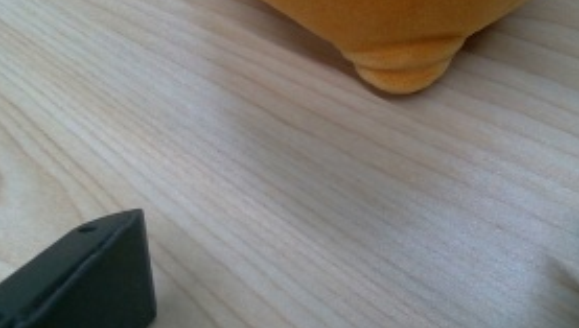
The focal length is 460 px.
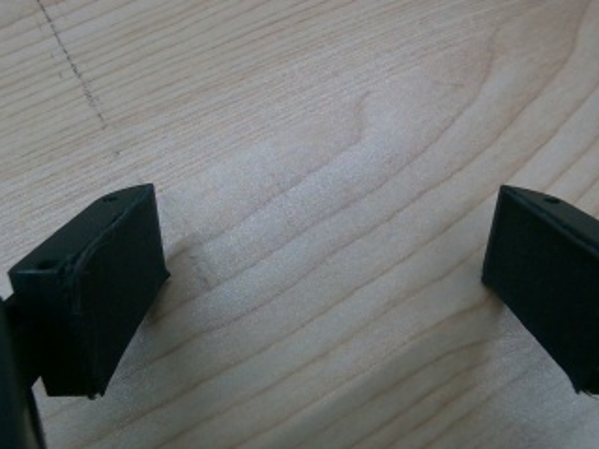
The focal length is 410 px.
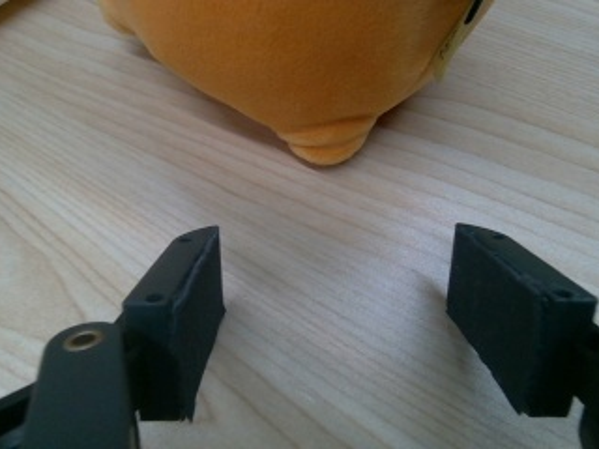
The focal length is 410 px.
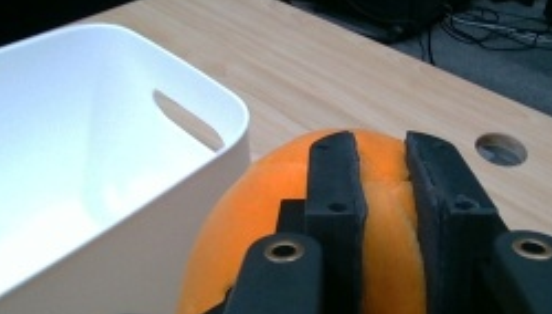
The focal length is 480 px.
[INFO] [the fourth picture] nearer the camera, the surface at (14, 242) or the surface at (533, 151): The surface at (14, 242).
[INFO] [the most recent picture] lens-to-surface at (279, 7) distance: 0.688m.
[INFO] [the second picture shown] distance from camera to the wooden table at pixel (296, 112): 0.122m.
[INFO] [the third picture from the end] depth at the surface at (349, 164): 0.116m.
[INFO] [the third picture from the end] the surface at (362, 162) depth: 0.116m.
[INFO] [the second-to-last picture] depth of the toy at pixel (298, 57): 0.095m.
